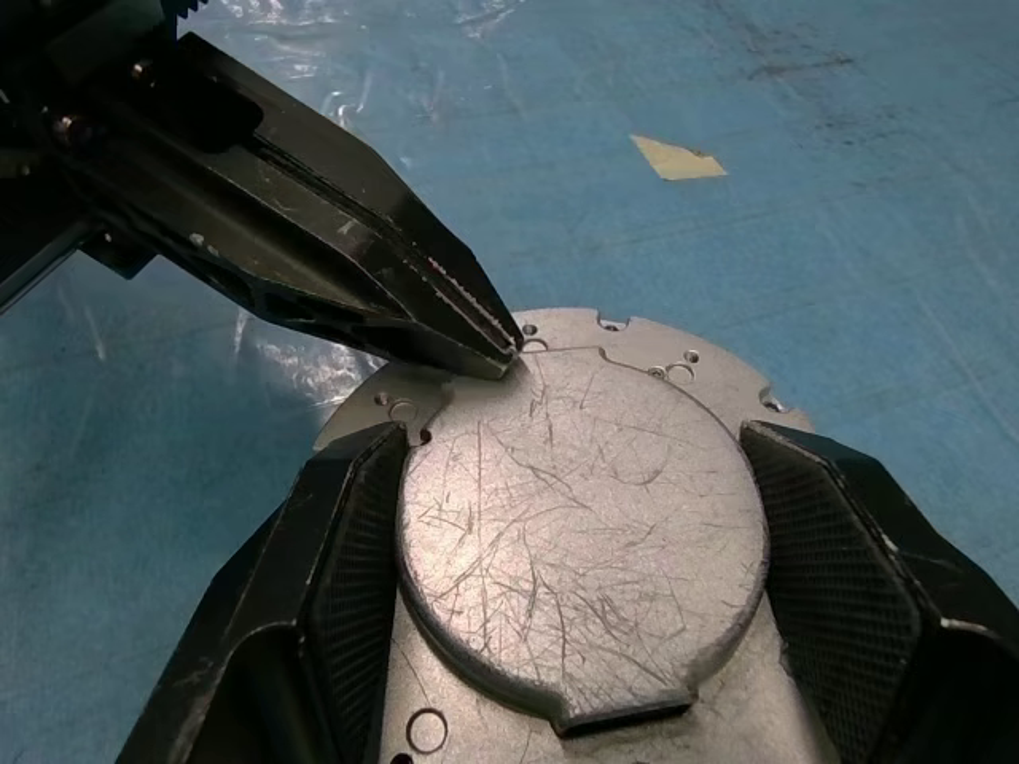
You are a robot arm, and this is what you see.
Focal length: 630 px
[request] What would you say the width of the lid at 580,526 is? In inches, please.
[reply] approx. 2.0 in
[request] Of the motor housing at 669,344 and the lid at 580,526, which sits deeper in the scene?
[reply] the motor housing
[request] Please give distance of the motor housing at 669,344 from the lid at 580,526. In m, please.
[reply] approx. 0.046 m
